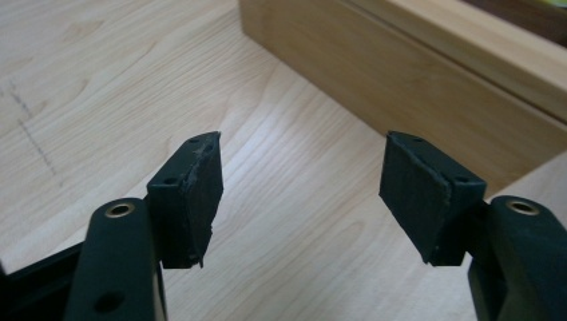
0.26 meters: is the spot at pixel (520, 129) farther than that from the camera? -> No.
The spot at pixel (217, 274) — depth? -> 15.9 centimeters.
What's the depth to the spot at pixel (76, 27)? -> 26.4 centimeters.
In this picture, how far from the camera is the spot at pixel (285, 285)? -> 15.6 centimeters.
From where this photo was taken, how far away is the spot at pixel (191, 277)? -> 15.8 centimeters.
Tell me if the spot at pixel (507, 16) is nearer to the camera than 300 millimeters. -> Yes.
